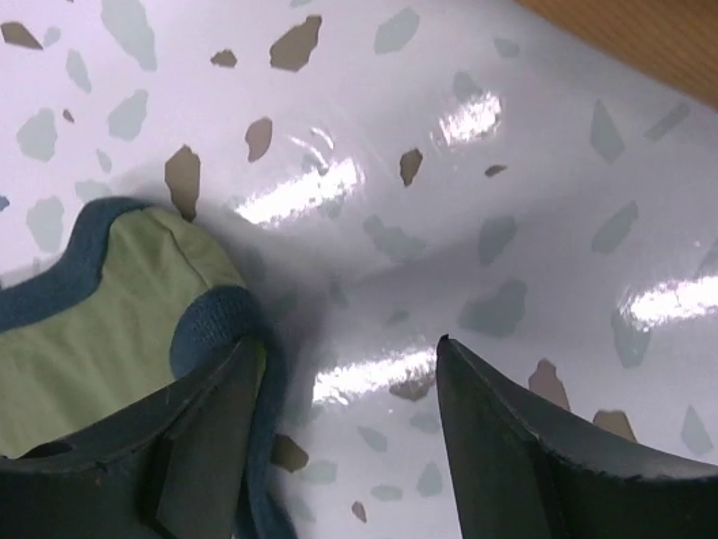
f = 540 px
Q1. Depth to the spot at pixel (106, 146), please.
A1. 184 millimeters

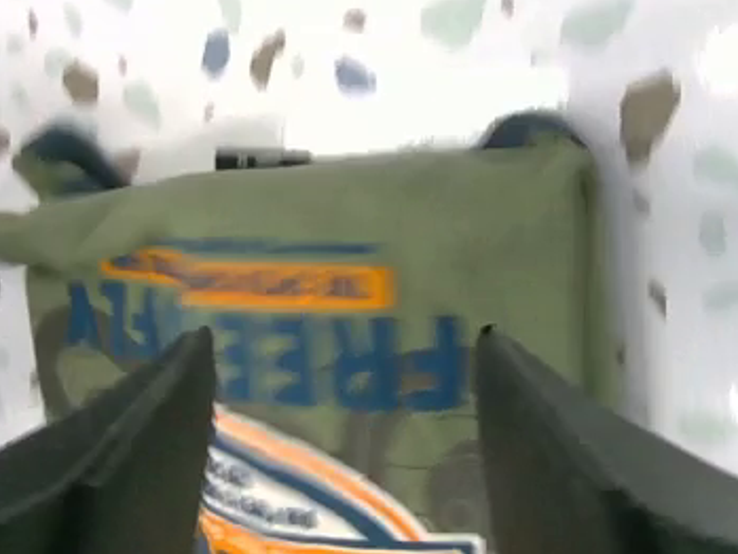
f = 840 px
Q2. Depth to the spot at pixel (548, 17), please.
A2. 230 millimeters

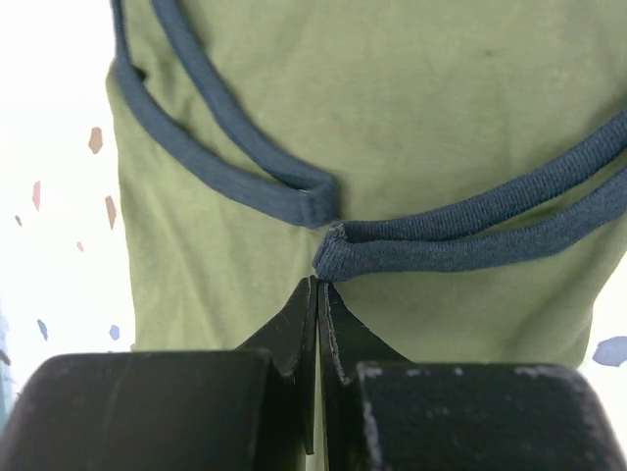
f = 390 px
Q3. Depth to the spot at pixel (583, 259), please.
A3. 142 millimeters

